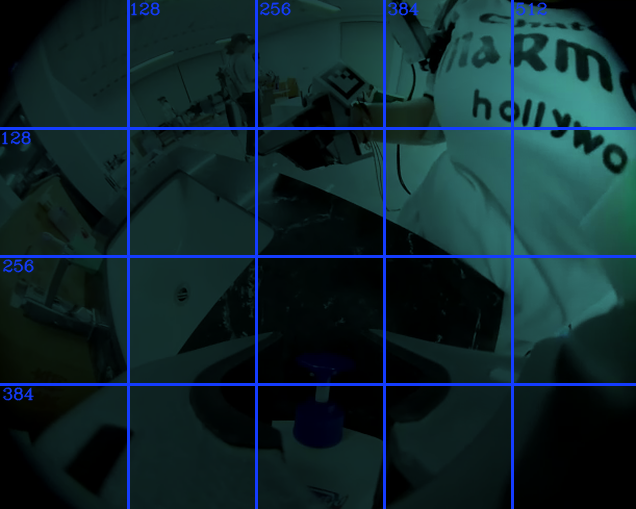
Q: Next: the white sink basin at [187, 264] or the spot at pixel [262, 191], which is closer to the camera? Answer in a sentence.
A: Between the white sink basin at [187, 264] and the spot at pixel [262, 191], the one closer to the camera is the spot at pixel [262, 191].
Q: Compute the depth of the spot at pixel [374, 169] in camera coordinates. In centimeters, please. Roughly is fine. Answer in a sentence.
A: The camera sees the spot at pixel [374, 169] at a depth of 170 cm.
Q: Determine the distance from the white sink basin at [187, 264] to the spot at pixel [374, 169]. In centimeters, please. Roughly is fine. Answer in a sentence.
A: Measured point to point, the white sink basin at [187, 264] and the spot at pixel [374, 169] are 201 cm apart.
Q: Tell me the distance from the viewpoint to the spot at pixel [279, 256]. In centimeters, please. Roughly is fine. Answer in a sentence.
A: The depth of the spot at pixel [279, 256] is 17 cm.
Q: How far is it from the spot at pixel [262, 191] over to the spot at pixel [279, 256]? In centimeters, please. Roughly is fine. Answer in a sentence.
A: Taking depth into account, the spot at pixel [262, 191] and the spot at pixel [279, 256] are 12 cm apart.
